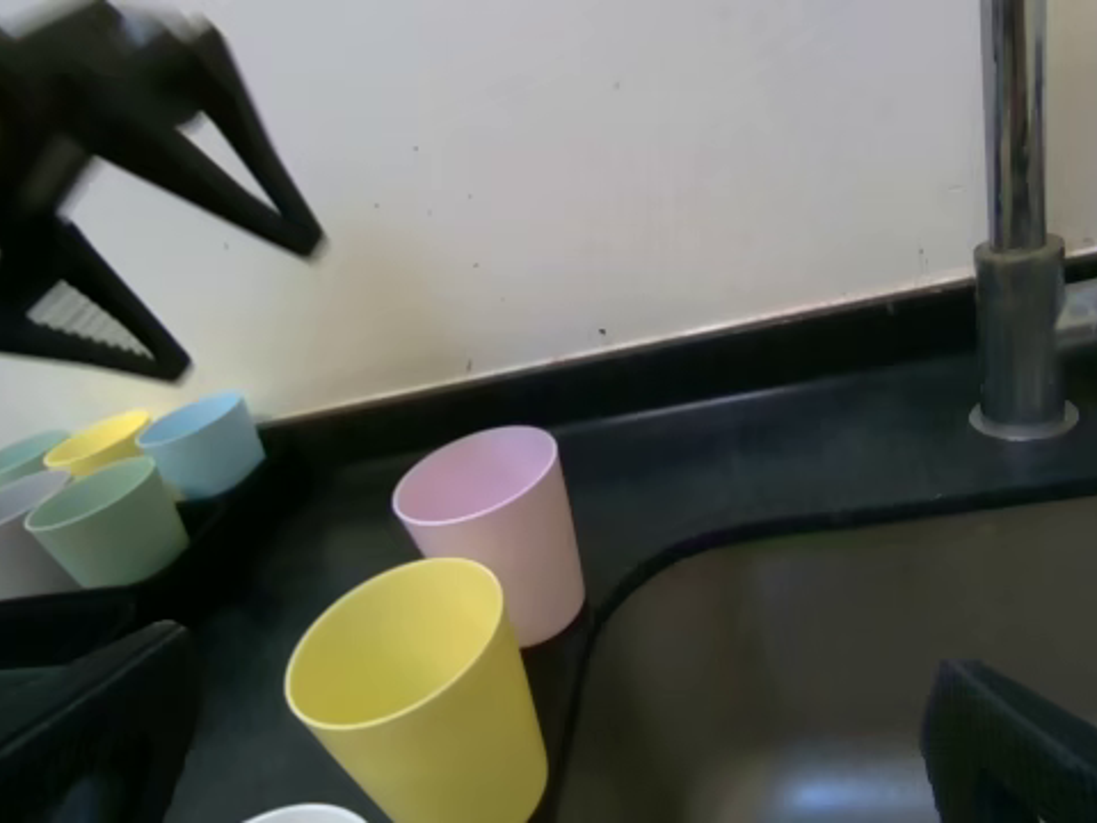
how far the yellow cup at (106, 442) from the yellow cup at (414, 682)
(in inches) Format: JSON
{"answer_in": 16.3}
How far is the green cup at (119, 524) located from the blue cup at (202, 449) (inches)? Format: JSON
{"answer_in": 3.2}
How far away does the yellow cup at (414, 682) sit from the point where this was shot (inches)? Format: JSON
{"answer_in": 11.2}
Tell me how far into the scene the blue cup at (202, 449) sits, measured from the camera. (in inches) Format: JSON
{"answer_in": 19.6}
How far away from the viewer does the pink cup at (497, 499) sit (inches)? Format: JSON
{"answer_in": 14.1}
